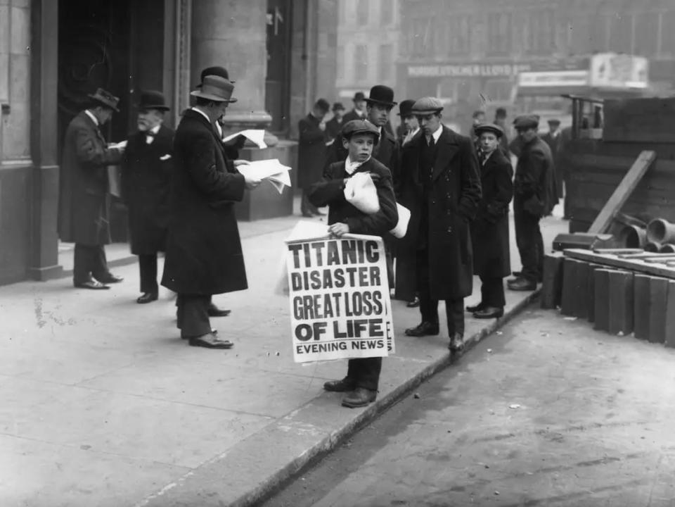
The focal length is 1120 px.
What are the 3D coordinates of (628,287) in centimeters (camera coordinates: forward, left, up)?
(942, -244, -29)

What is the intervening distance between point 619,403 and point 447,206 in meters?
1.95

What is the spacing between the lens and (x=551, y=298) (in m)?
10.8

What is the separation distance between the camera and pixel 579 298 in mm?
10312

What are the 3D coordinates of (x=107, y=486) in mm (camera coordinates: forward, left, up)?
(5078, 1042, -1052)

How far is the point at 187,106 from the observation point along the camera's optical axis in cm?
1473

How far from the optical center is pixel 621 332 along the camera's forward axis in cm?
952

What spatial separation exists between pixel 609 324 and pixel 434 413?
312cm

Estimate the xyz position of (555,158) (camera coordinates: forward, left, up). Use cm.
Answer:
(2067, -401, 176)

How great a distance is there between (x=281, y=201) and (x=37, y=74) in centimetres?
692

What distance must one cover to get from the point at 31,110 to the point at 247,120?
18.4 feet

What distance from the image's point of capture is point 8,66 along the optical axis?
10.5 metres

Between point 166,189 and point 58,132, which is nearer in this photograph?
point 166,189

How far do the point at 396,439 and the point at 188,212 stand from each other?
2.44 m

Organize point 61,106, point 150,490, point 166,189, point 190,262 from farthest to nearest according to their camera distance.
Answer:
point 61,106
point 166,189
point 190,262
point 150,490

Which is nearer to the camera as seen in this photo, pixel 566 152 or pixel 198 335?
pixel 198 335

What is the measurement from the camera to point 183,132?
776 cm

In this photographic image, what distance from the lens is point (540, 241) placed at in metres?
11.8

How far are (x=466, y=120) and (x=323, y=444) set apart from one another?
1831 inches

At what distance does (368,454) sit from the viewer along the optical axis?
6086 millimetres

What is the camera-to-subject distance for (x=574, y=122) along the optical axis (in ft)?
52.2

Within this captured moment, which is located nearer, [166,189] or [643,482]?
[643,482]

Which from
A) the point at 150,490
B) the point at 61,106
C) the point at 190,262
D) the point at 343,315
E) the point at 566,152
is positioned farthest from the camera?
the point at 566,152
